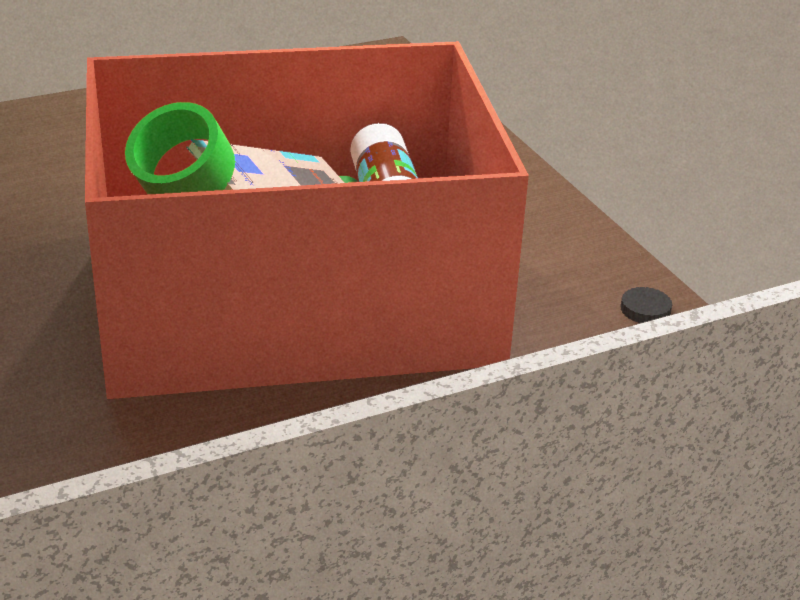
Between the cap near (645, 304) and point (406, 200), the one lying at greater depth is the cap near (645, 304).
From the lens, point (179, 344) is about 1.28m away.
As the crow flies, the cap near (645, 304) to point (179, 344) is 0.50m.
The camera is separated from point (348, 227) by 1.24m.
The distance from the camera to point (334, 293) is 1.28m.
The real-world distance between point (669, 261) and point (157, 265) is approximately 2.21m.
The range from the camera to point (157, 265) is 1.23m.
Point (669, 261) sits 3.26m from the camera.
